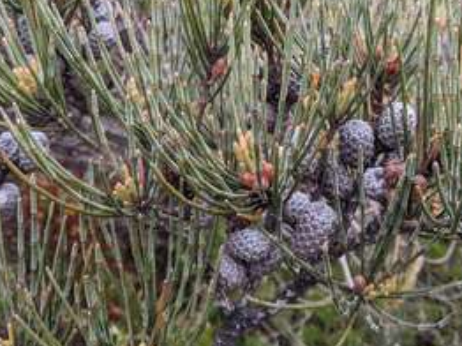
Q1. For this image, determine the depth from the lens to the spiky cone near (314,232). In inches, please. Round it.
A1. 19

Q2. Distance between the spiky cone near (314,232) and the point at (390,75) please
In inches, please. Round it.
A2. 3

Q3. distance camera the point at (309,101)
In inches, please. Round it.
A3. 18

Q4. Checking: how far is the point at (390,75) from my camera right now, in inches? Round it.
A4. 20

